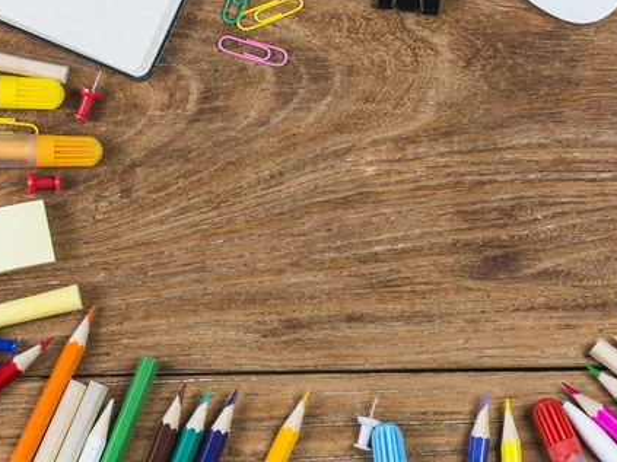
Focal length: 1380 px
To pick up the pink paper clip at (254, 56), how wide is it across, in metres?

About 0.008 m.

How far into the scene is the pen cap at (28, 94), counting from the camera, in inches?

About 21.4 in.

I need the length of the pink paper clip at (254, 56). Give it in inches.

About 1.1 in.

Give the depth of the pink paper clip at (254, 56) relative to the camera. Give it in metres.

About 0.557 m.

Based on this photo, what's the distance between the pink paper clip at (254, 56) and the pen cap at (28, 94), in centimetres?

About 9.0 cm.

